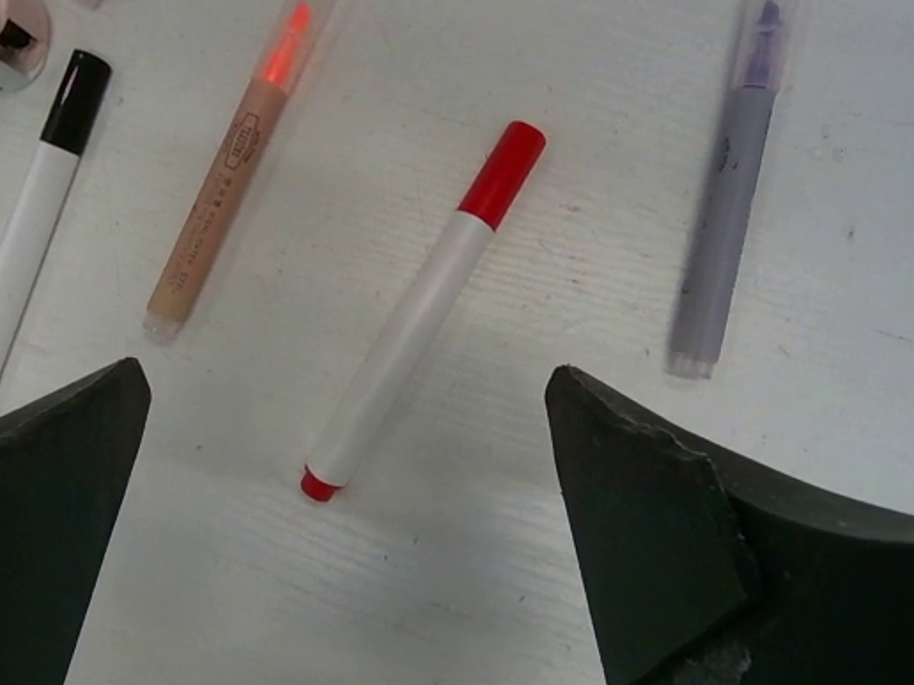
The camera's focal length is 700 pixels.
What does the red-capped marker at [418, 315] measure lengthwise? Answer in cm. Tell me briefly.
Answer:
Around 12.2 centimetres long.
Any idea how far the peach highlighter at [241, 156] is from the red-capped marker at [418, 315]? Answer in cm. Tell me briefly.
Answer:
6.9 centimetres or so.
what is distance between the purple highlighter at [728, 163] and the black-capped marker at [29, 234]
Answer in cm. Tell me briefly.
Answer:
Roughly 20.5 centimetres.
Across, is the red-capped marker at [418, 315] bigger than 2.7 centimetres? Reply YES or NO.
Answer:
NO.
